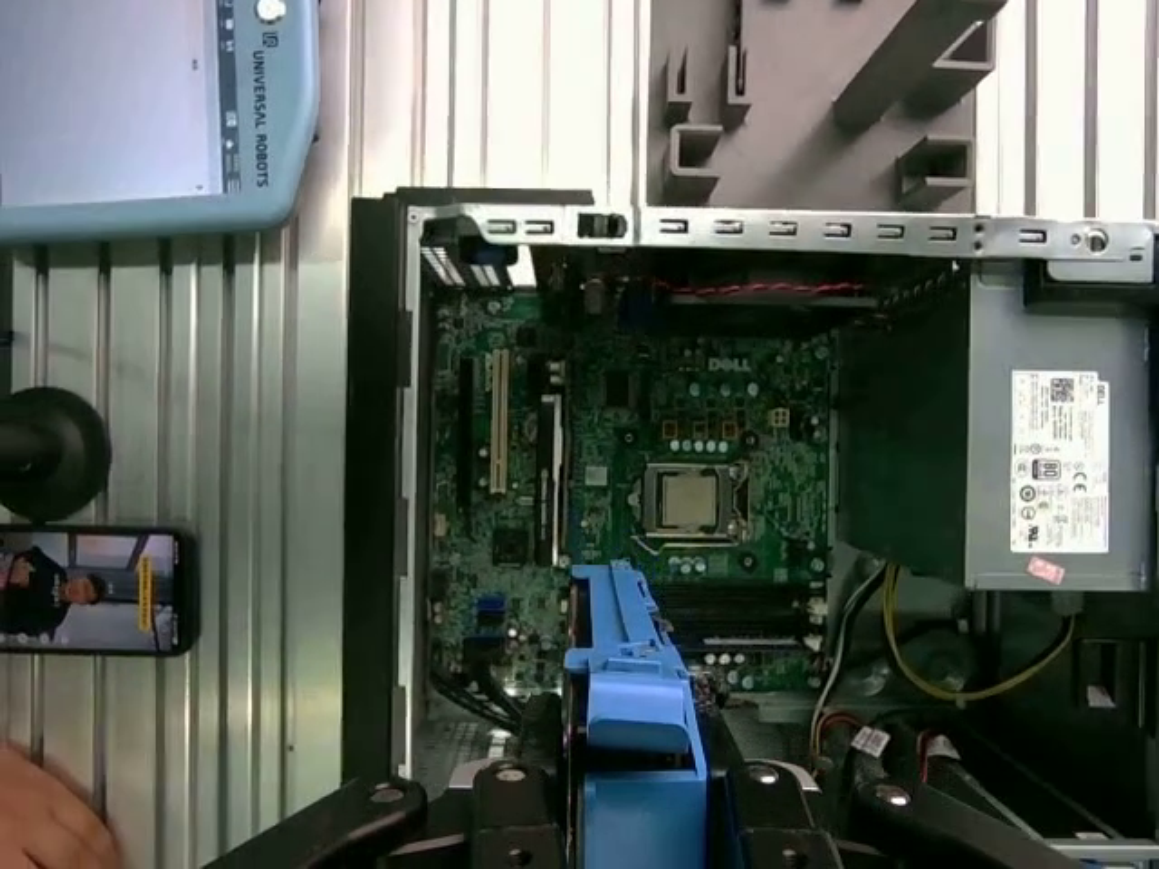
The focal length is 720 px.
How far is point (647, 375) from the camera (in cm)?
44.1
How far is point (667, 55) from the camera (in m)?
0.446
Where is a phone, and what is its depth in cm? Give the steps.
Location: (86, 589)
Edges: (96, 654), (99, 528)
Size in the image = sqrt((99 - 96)^2 + (654 - 528)^2) = 126 px
Physical size ≈ 7.9 cm
Depth = focal length * physical size / size in the image = 720 * 7.9 / 126 = 45.1 cm
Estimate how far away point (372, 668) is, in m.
0.282
